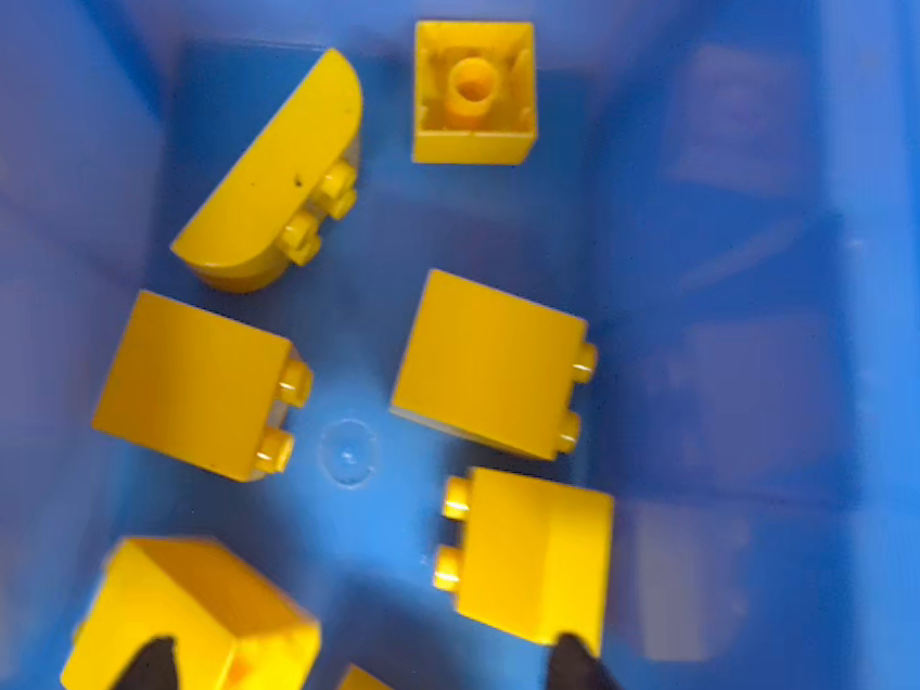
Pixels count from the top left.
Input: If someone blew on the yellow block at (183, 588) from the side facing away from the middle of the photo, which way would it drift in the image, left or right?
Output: Right.
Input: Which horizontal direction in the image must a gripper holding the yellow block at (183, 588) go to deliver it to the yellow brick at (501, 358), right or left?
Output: Right.
